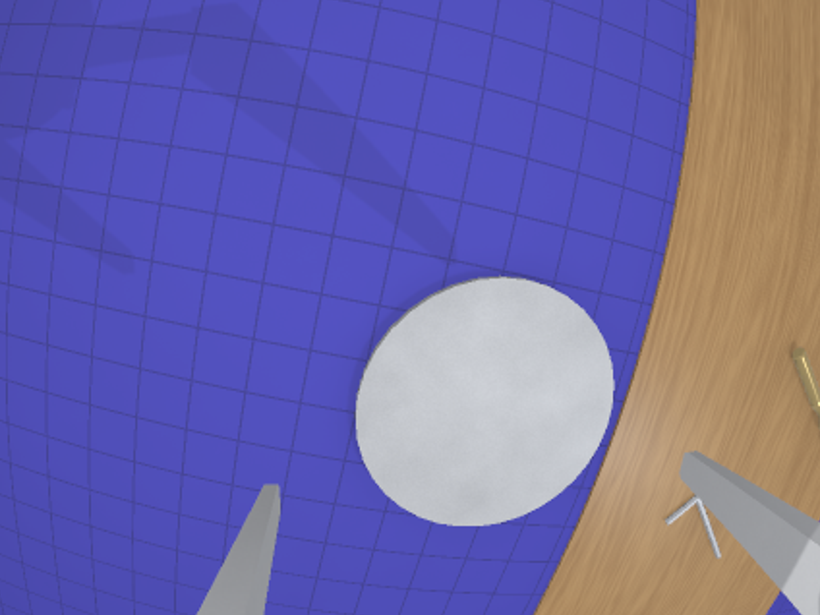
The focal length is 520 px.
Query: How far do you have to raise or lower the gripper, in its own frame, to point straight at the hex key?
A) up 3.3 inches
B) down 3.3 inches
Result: B
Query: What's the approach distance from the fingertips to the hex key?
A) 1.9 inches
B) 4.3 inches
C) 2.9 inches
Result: C
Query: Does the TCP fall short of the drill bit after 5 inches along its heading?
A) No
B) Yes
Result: A
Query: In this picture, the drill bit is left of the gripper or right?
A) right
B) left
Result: A
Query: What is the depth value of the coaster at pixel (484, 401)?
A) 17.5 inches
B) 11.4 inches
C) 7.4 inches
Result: C
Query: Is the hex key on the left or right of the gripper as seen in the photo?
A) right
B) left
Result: A
